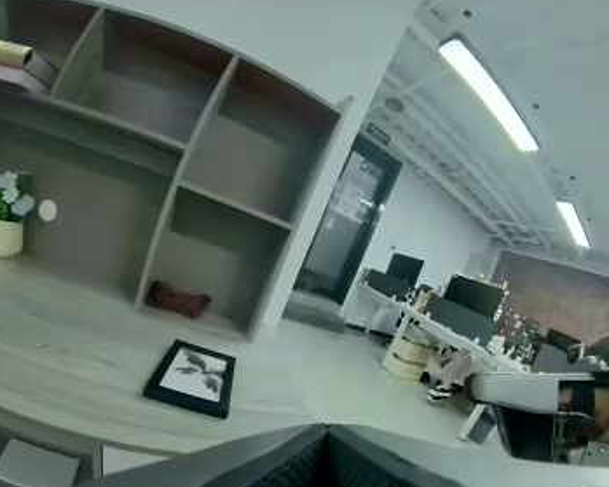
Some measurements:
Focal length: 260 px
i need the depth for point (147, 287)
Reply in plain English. About 52.1 cm.
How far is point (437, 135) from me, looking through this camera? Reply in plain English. It's roughly 300.8 cm from the lens.
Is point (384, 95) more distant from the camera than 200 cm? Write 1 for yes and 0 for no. 1
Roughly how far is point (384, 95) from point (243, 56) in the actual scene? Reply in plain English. roughly 269.0 cm
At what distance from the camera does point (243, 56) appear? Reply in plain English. Roughly 49.5 cm from the viewpoint.
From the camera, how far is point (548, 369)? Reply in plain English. Depth: 128.5 cm.
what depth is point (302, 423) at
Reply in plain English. It's 34.7 cm away.
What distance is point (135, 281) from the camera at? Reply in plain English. It's about 59.8 cm away.
